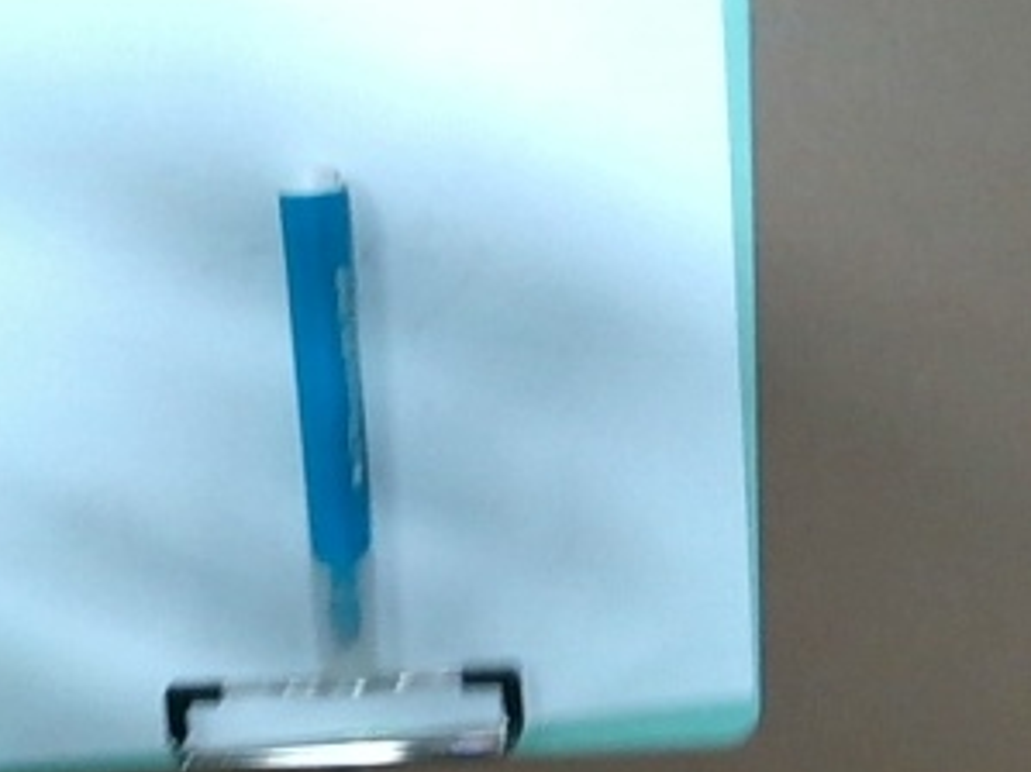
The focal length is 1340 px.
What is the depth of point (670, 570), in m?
0.345
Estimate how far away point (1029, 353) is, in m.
0.326
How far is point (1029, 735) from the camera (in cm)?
35.1
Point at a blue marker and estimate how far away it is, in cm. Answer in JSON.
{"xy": [312, 208], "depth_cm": 32.2}
